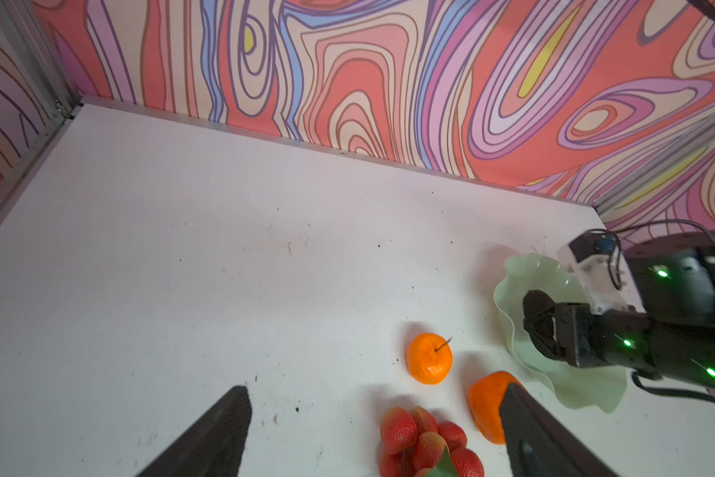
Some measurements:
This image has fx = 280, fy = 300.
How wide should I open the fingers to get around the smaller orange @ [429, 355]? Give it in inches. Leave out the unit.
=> 2.3
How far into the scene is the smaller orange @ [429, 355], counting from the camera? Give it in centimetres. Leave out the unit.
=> 34.9
